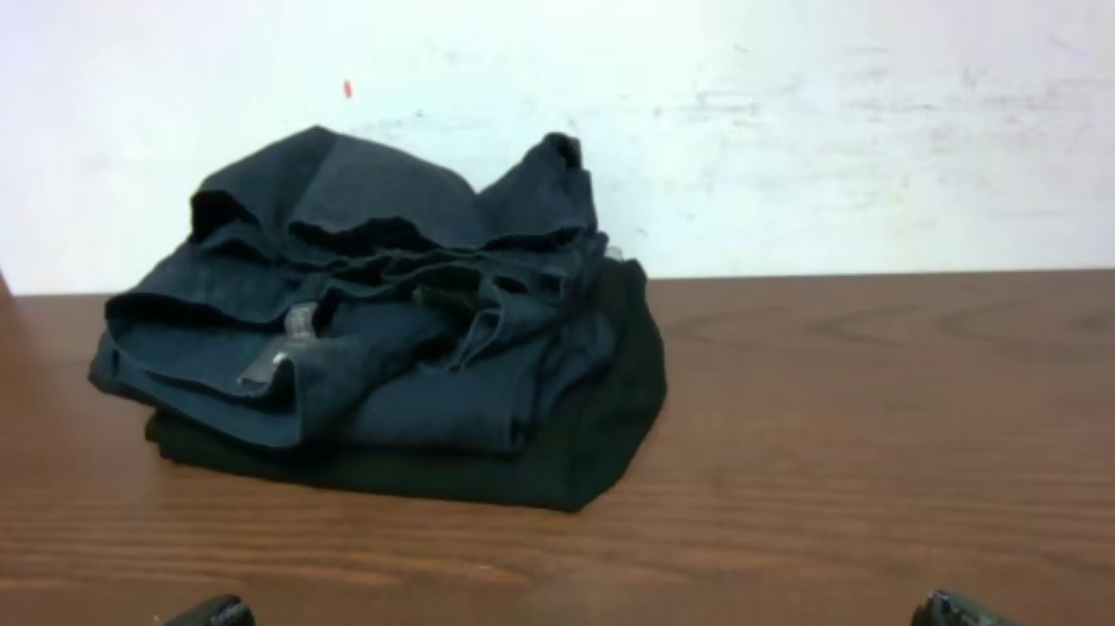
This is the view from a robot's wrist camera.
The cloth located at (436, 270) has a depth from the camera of 378 mm.
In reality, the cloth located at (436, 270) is 227 mm wide.
